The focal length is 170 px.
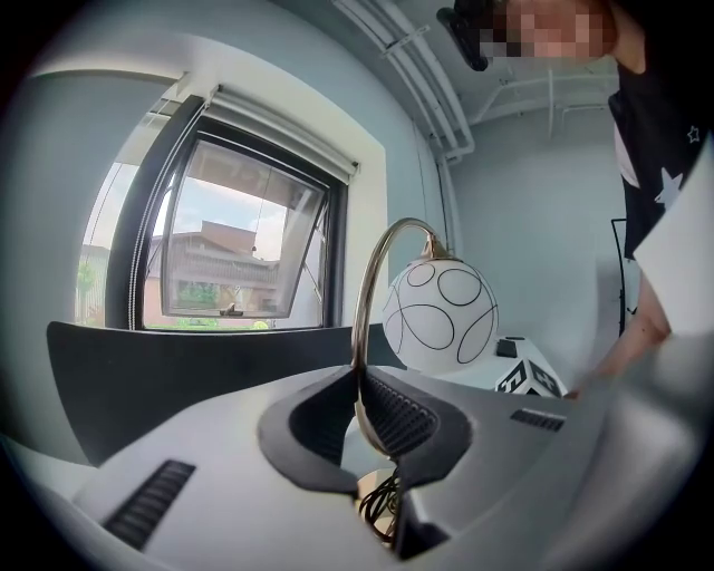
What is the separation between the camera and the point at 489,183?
1.391 metres

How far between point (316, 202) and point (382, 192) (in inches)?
13.13

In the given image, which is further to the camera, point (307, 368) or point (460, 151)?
point (460, 151)

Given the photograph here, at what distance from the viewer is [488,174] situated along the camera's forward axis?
4.564 ft

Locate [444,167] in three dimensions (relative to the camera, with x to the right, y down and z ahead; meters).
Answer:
(0.938, -1.277, 1.479)

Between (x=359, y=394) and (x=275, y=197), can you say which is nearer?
(x=359, y=394)

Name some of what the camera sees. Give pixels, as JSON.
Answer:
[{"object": "brass tube", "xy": [359, 355]}, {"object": "shade", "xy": [441, 315]}]

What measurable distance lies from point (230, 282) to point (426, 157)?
1.772m

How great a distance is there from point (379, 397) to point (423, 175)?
1.414m

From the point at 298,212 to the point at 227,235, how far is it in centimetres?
33.1

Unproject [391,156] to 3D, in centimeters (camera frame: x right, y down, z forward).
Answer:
(16.2, -62.8, 69.1)

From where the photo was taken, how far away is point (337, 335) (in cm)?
33.2

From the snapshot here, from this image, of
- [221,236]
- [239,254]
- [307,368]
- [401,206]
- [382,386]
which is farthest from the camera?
[401,206]

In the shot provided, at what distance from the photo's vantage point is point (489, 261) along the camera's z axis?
140.4cm

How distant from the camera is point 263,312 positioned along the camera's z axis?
2.625 ft

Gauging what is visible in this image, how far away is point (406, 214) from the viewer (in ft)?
2.486

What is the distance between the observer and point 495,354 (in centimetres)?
80.9

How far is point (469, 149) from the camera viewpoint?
1.330 meters
